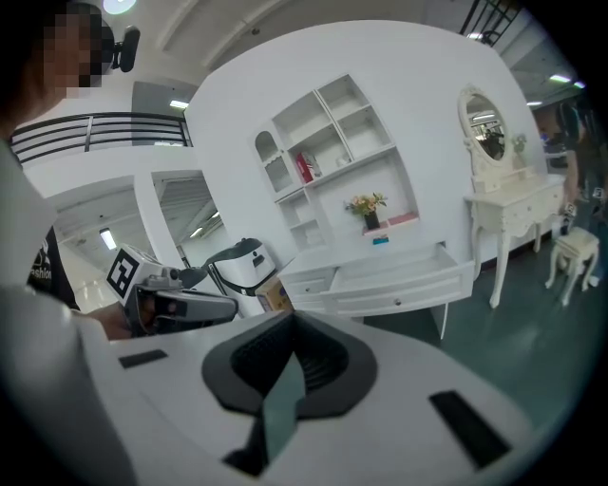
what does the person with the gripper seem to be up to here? working at a desk with an open drawer
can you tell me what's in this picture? a fisheye view from a gripper shows a white desk with shelves and a vase of flowers, a white vanity with an oval mirror and stool off to the right, and part of a person on the left.
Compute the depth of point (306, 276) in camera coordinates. 88.2 cm
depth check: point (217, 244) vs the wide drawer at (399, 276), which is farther Point (217, 244)
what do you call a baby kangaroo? a joey
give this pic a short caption handheld gripper facing a white desk and shelves
